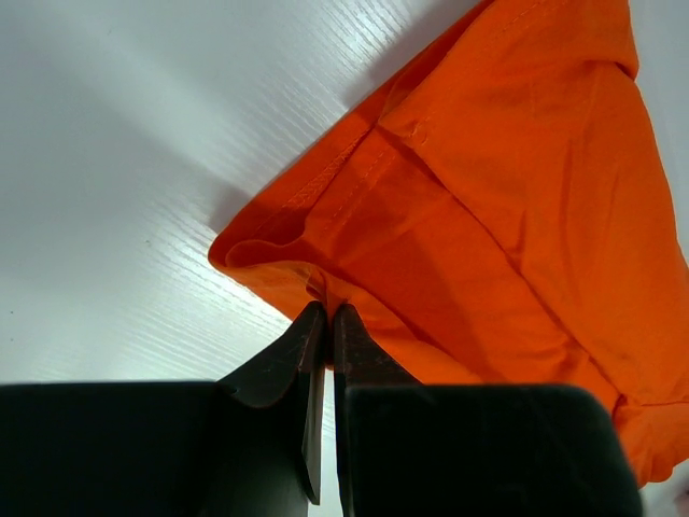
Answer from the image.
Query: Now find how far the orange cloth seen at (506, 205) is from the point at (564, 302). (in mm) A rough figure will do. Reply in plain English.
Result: My estimate is 98 millimeters.
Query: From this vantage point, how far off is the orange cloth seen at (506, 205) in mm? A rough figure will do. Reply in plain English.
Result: It's 210 millimeters away.
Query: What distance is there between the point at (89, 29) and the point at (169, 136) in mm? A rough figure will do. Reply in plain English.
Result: Roughly 42 millimeters in a straight line.
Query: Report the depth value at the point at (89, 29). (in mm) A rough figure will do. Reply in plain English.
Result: 142 millimeters, roughly.
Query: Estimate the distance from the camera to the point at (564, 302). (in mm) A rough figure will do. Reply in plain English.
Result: 267 millimeters.
